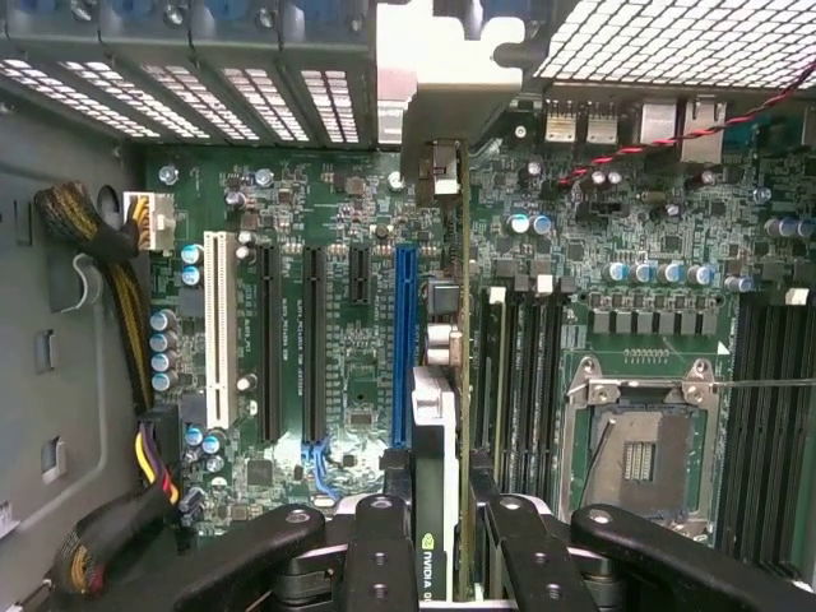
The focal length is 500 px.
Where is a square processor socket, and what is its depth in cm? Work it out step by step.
Location: (638, 446)
Opposite edges: (561, 443), (714, 448)
Span in pixels = √((714 − 561)² + (448 − 443)²) = 153 px
True span ≈ 7.7 cm
Depth = focal length × true span ÷ span in pixels = 500 × 7.7 ÷ 153 = 25.2 cm
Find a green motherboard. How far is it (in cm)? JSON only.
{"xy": [344, 204], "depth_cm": 22.5}
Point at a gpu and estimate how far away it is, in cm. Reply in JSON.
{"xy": [435, 420], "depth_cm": 13.1}
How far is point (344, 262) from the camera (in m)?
0.228
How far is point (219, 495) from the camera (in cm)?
23.6
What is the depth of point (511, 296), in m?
0.218
